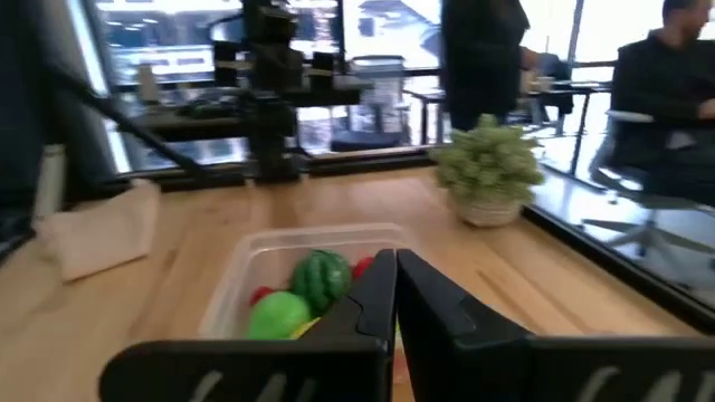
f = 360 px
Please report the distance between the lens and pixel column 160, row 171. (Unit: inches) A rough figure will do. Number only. 29
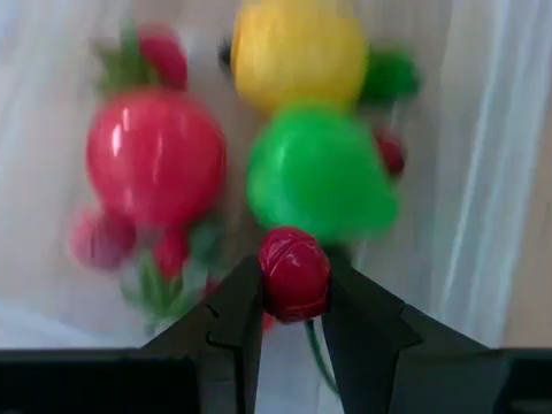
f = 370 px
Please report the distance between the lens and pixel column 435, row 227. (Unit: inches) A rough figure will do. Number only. 7
